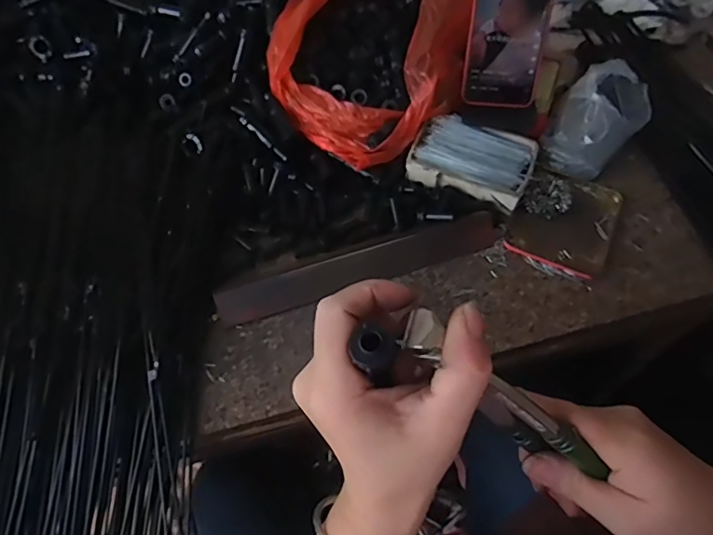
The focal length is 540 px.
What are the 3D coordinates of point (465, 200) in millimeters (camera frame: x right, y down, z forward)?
(117, -72, 580)

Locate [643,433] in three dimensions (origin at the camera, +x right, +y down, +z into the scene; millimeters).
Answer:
(143, 83, 269)

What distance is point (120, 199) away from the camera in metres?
0.540

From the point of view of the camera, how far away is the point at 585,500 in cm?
27.7

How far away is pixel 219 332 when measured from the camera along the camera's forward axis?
51.3 cm

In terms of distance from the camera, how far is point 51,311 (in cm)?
48.8

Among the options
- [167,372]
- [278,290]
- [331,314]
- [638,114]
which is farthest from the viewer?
[638,114]

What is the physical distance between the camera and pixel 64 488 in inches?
16.87

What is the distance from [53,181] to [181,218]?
0.466 feet

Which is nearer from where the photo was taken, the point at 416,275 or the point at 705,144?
the point at 416,275

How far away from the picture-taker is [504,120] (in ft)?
1.979

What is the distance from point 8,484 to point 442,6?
1.919ft

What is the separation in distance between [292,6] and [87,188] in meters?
0.288

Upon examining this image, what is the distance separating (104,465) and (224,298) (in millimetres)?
170

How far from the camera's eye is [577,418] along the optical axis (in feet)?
0.885

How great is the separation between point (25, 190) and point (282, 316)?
0.293 metres

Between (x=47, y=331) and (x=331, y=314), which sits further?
(x=47, y=331)

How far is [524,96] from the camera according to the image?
57.4 cm

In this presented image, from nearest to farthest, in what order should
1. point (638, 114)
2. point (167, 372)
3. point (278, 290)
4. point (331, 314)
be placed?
point (331, 314) < point (167, 372) < point (278, 290) < point (638, 114)

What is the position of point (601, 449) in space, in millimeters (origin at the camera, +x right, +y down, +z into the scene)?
(122, 91, 268)

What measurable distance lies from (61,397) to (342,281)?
0.267 m

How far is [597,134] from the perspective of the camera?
547 mm

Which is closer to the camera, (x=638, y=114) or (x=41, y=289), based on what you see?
(x=41, y=289)
